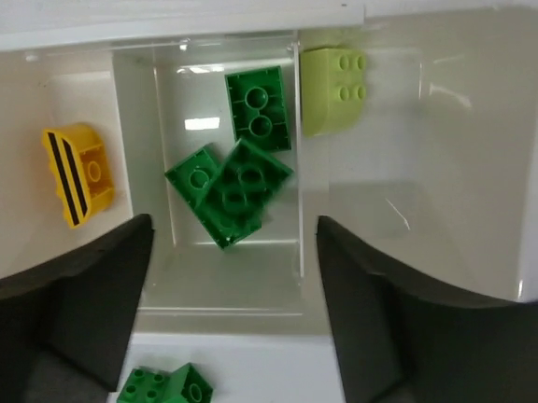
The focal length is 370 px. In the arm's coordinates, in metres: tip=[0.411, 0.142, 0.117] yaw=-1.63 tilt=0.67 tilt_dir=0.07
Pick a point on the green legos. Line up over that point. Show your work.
Green legos: at (237, 184)
Going straight down, the gripper lands at: (250, 186)
Error right in the picture ≈ -0.007 m
Error up in the picture ≈ 0.001 m
Picture right, in the arm's axes = (cos(yaw), sin(yaw)) = (cos(-1.63), sin(-1.63)) = (-0.059, -0.998)
Picture up, in the arm's axes = (-sin(yaw), cos(yaw)) = (0.998, -0.059)
Move = error right × picture right + error up × picture up = -0.007 × (-0.059, -0.998) + 0.001 × (0.998, -0.059) = (0.001, 0.007) m
Target = tip + move = (0.411, 0.142) + (0.001, 0.007) = (0.412, 0.149) m
Length of the move = √(0.001² + 0.007²) = 0.007 m
Already lined up (within 0.02 m)? 0.007 < 0.02, so yes
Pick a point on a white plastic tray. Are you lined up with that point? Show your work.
White plastic tray: at (426, 189)
Going straight down, the gripper lands at: (250, 186)
Error right in the picture ≈ 0.111 m
Error up in the picture ≈ -0.008 m
Picture right, in the arm's axes = (cos(yaw), sin(yaw)) = (cos(-1.63), sin(-1.63)) = (-0.059, -0.998)
Picture up, in the arm's axes = (-sin(yaw), cos(yaw)) = (0.998, -0.059)
Move = error right × picture right + error up × picture up = 0.111 × (-0.059, -0.998) + (-0.008) × (0.998, -0.059) = (-0.015, -0.110) m
Target = tip + move = (0.411, 0.142) + (-0.015, -0.110) = (0.396, 0.032) m
Length of the move = √((-0.015)² + (-0.110)²) = 0.111 m
Lined up (within 0.02 m)? 0.111 ≥ 0.02, so no
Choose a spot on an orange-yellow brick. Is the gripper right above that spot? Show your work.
Orange-yellow brick: at (78, 173)
Going straight down, the gripper lands at: (250, 186)
Error right in the picture ≈ -0.102 m
Error up in the picture ≈ 0.007 m
Picture right, in the arm's axes = (cos(yaw), sin(yaw)) = (cos(-1.63), sin(-1.63)) = (-0.059, -0.998)
Picture up, in the arm's axes = (-sin(yaw), cos(yaw)) = (0.998, -0.059)
Move = error right × picture right + error up × picture up = -0.102 × (-0.059, -0.998) + 0.007 × (0.998, -0.059) = (0.013, 0.101) m
Target = tip + move = (0.411, 0.142) + (0.013, 0.101) = (0.424, 0.243) m
Length of the move = √(0.013² + 0.101²) = 0.102 m
Lined up (within 0.02 m)? 0.102 ≥ 0.02, so no
